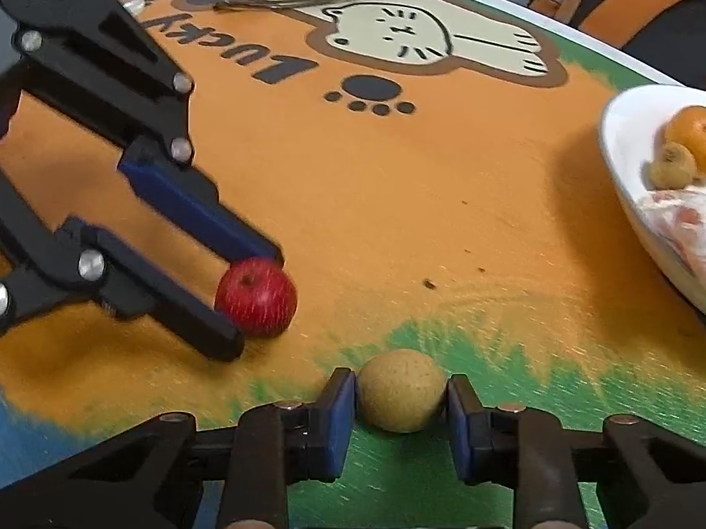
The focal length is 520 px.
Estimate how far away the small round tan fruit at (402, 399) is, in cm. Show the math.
Real size ≈ 2.5 cm
Endpoints: (402, 348), (402, 434)
Apparent size = 434 − 348 = 86 px
Depth = focal length × real size ÷ apparent size = 520 × 2.5 ÷ 86 = 15.1 cm
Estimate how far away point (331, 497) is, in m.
0.146
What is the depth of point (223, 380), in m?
0.169
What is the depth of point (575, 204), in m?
0.253
